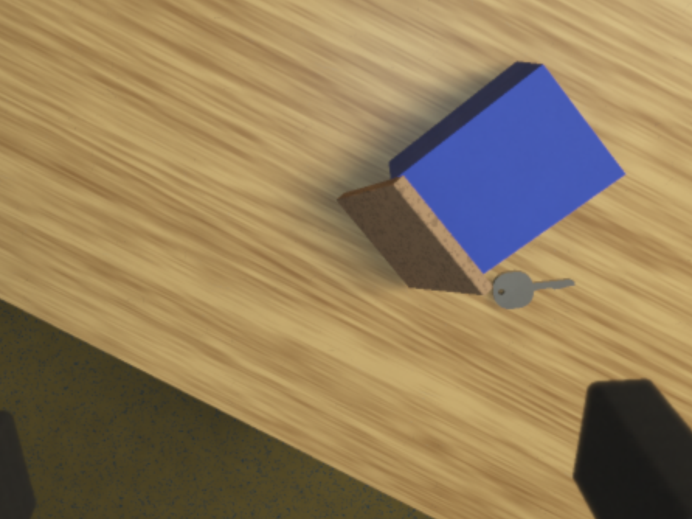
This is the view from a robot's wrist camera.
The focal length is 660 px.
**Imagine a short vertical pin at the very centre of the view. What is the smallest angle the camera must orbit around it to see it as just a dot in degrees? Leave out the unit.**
18

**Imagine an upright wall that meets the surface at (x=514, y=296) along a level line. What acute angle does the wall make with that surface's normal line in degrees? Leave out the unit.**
0

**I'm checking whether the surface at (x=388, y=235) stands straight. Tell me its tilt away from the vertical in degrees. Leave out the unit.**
28

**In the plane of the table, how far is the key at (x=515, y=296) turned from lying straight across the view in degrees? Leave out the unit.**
8

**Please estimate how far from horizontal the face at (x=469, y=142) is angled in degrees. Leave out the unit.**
0

